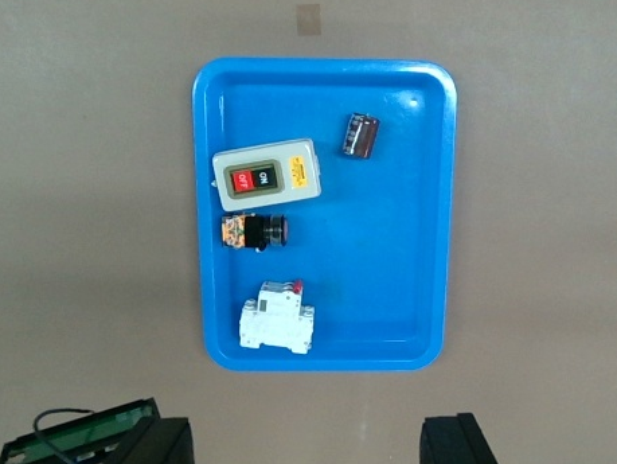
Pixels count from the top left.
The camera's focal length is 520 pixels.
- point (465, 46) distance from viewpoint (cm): 53
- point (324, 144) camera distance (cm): 56
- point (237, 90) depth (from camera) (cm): 55
